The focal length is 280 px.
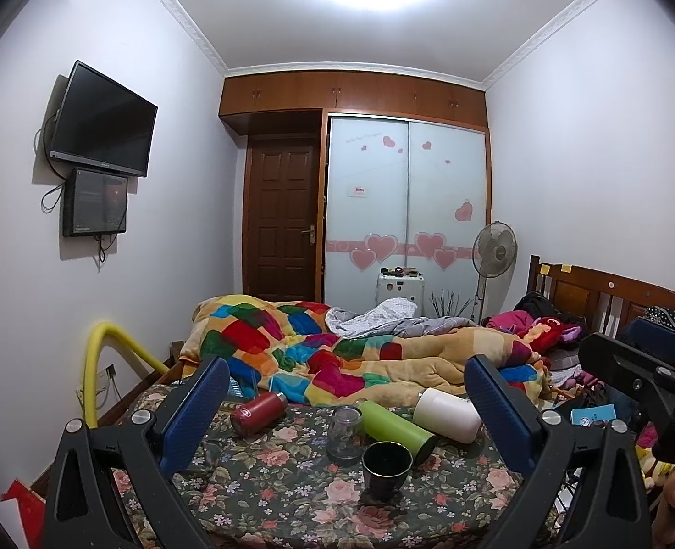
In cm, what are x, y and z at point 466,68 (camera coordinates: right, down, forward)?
(115.8, -189.9, 186.6)

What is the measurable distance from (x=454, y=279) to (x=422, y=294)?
19.97 inches

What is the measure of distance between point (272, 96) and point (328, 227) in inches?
53.75

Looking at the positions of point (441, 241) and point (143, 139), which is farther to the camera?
point (441, 241)

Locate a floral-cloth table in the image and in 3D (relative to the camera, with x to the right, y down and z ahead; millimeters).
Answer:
(273, 491), at (-106, 345, 344)

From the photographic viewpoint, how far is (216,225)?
255.1 centimetres

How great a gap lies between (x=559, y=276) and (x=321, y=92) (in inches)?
93.95

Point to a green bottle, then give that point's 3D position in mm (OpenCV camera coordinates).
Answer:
(395,425), at (100, 268, 442)

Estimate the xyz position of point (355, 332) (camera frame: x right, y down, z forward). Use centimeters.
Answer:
(7.4, 24.4, 117.2)

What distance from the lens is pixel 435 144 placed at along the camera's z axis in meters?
2.237

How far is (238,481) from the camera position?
0.354m

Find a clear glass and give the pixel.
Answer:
(344,429)

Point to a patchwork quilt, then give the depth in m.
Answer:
[328, 349], 1.027 m

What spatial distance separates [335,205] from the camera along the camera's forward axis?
7.769 feet

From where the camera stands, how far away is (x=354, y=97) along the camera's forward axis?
7.138 ft

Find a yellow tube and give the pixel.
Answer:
[91,364]

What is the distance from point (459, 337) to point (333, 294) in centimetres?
163.6

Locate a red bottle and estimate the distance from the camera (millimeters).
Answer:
[258,411], 489 millimeters

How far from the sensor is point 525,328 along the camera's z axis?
50.17 inches

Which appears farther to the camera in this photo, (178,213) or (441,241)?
(441,241)

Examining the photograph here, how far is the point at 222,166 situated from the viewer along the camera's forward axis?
2523 mm

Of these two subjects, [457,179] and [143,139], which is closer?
[143,139]

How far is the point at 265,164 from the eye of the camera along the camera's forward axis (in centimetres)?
291.5
